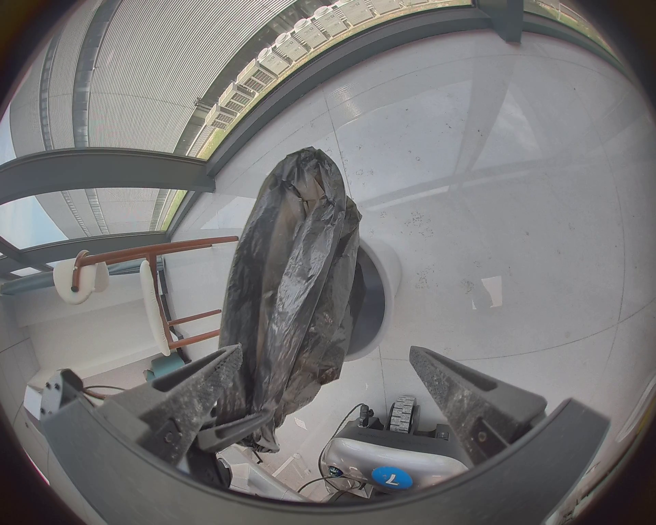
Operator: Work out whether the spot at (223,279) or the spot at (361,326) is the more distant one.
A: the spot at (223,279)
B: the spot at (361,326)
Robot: A: the spot at (223,279)
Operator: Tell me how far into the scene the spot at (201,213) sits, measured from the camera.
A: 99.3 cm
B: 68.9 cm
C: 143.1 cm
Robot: A: 99.3 cm
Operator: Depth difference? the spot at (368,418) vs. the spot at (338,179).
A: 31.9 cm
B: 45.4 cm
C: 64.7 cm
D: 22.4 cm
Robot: A: 31.9 cm
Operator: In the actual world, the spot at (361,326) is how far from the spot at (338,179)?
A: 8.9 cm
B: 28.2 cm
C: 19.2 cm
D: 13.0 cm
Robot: C: 19.2 cm
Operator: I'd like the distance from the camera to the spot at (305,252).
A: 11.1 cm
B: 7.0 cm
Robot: A: 11.1 cm
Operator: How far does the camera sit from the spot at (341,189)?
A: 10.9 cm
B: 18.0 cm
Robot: A: 10.9 cm
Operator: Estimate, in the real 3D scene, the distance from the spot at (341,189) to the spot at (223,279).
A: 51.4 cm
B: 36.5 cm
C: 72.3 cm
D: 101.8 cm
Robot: D: 101.8 cm
